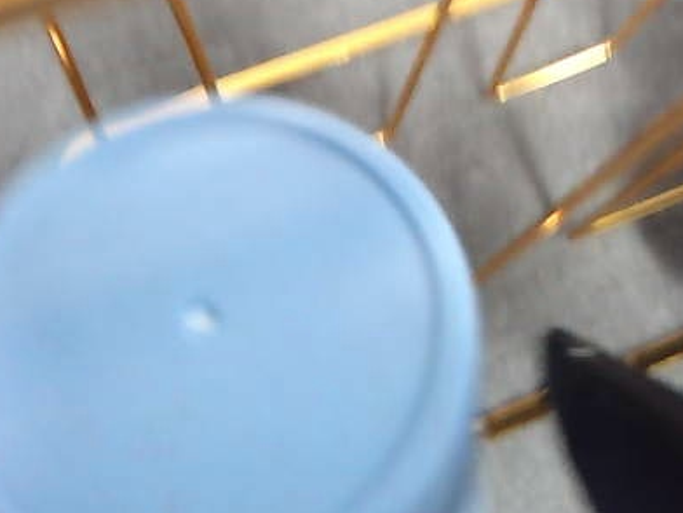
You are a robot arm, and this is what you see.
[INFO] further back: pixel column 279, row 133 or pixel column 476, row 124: pixel column 476, row 124
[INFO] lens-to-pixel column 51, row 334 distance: 8.2 centimetres
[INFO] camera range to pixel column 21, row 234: 8.5 centimetres
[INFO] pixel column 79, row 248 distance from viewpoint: 8.5 centimetres
